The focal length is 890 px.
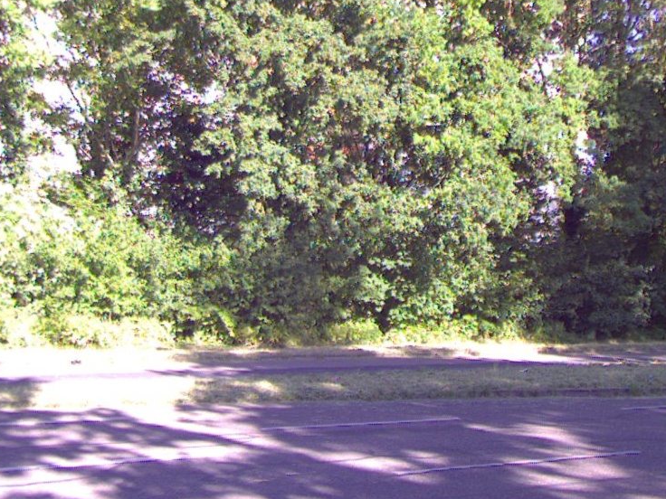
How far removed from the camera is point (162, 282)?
21939mm

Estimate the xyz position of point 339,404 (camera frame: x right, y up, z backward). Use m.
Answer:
(0.09, -2.06, -12.27)

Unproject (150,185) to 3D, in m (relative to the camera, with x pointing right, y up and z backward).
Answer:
(-5.64, 1.87, -27.19)

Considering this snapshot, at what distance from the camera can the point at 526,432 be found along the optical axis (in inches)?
392

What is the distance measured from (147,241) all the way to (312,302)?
445cm

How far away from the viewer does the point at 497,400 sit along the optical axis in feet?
43.3

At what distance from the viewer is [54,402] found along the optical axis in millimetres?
11486

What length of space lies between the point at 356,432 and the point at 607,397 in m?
5.81

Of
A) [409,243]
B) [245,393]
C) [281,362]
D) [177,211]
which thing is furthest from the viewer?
[177,211]

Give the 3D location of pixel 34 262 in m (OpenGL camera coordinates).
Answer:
(-7.08, -0.30, -20.74)

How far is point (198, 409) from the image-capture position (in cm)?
1132

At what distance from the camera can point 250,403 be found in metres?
12.2

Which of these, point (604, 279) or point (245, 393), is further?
point (604, 279)

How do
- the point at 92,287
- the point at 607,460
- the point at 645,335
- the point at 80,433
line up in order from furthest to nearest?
the point at 645,335, the point at 92,287, the point at 80,433, the point at 607,460

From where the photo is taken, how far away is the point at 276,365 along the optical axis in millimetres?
15981

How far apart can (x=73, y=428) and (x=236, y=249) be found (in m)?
11.9

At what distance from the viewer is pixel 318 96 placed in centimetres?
2068

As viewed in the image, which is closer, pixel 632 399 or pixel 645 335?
pixel 632 399

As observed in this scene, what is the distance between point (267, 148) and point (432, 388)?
8.61 m

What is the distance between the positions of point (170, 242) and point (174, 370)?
28.0 ft

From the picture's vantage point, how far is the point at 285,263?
2125 cm

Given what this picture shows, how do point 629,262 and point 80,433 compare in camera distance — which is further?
point 629,262

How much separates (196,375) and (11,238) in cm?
874
